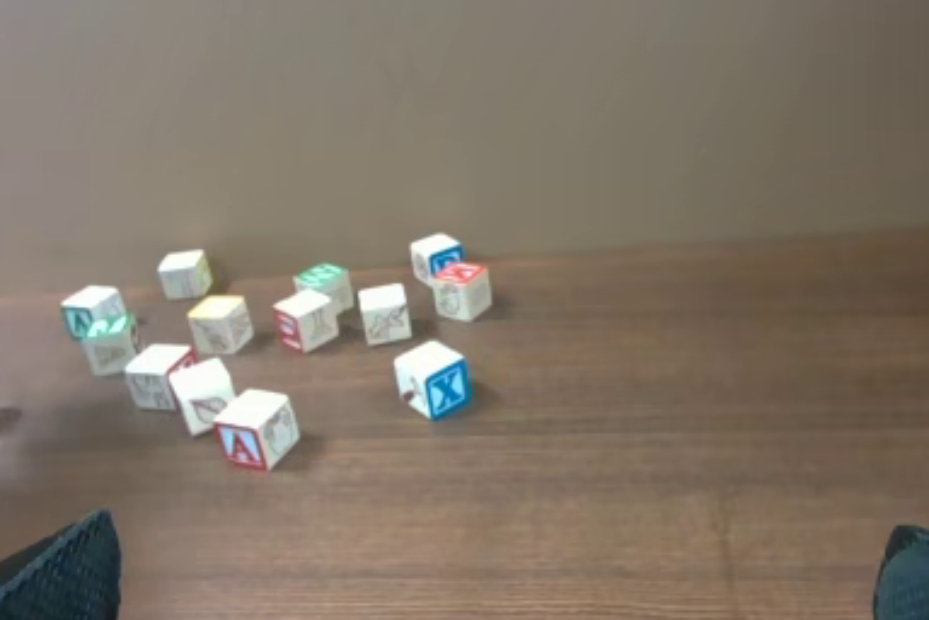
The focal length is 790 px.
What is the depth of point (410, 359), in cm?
45.6
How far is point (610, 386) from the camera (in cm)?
46.2
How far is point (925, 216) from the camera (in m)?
0.610
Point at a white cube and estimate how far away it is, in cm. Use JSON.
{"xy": [434, 369], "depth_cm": 44.6}
